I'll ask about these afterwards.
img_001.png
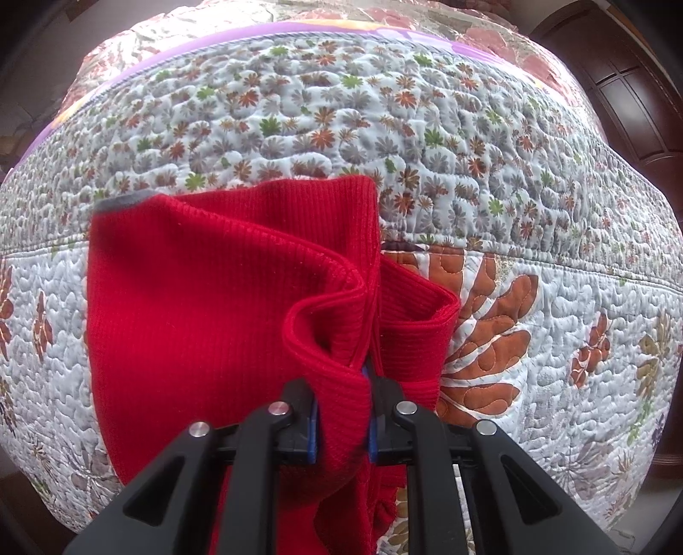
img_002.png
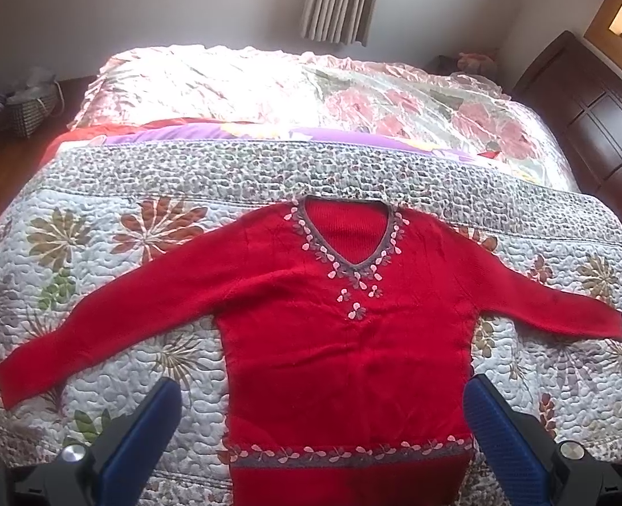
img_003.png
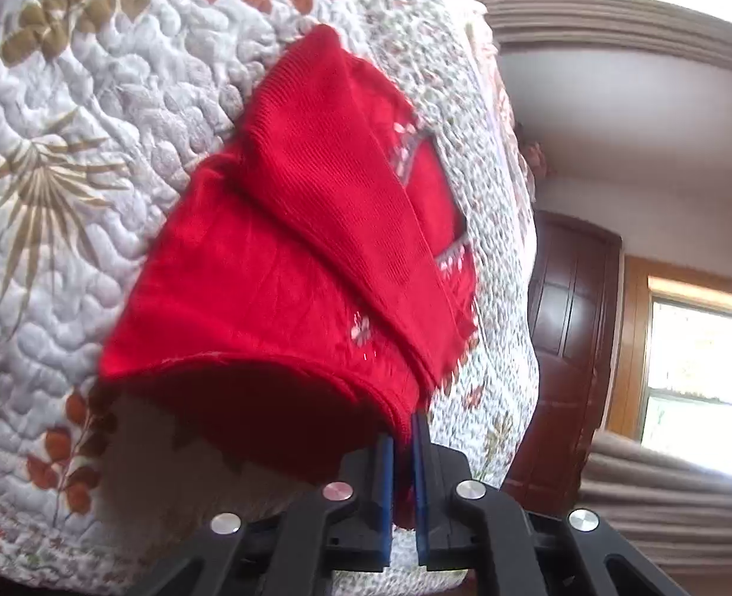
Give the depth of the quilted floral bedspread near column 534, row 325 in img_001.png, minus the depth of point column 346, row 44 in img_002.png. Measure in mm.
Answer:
-1659 millimetres
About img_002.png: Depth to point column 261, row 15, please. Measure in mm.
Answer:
1680 millimetres
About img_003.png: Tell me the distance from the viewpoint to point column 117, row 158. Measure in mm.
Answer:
157 millimetres
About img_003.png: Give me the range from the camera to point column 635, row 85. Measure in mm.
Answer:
1212 millimetres
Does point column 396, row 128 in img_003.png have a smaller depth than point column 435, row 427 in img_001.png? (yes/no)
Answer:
no
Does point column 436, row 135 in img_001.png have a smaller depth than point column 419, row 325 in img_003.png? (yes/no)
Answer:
yes
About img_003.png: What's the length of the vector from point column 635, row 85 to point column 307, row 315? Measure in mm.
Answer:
1988 millimetres
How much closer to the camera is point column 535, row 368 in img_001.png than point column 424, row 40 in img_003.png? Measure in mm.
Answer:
165 millimetres
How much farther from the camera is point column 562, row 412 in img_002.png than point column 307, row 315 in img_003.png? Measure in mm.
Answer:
221 millimetres
